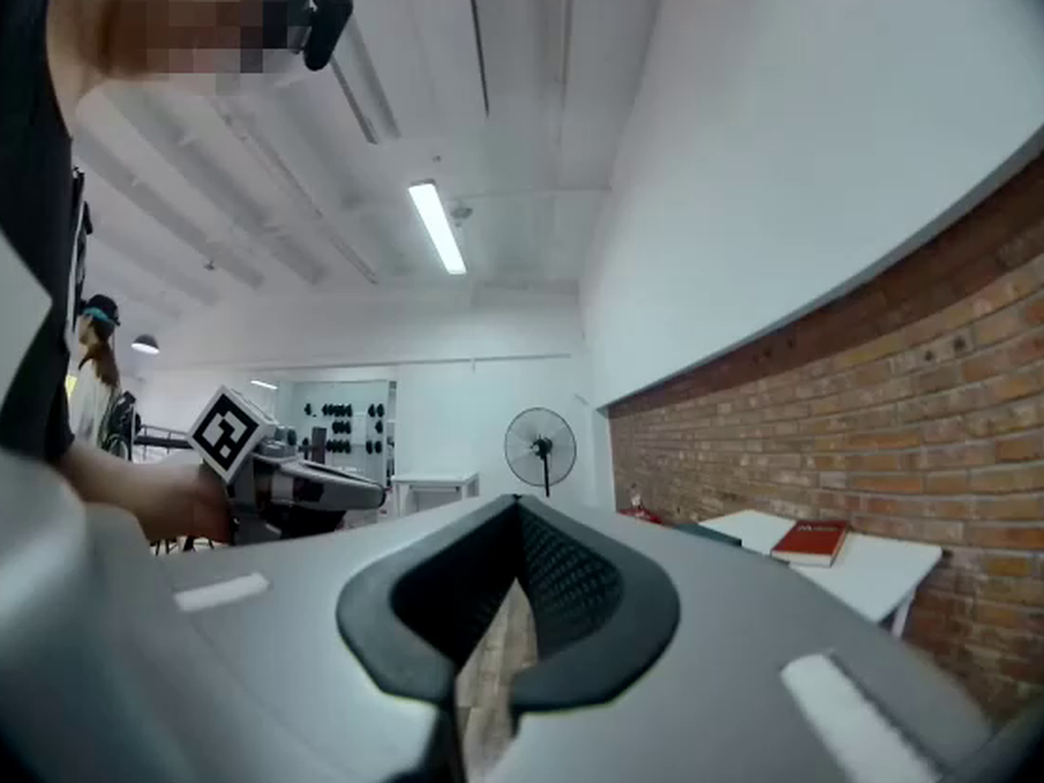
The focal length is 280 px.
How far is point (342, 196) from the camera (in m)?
2.288
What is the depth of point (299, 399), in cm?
396.0
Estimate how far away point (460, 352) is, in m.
3.611
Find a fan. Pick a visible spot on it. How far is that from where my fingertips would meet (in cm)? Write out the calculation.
Where the fingertips would meet: at (502, 495), depth ≈ 10.7 cm
Fan: at (541, 447), depth ≈ 279.4 cm
Forward = object depth - fingertip depth = 279.4 - 10.7 = 268.7 cm
Right of the fingertips ≈ 22.9 cm
Down from the fingertips ≈ 81.5 cm
Straight-line distance = sqrt(forward^2 + right^2 + down^2) = sqrt(268.7^2 + 22.9^2 + 81.5^2) = 281.7 cm
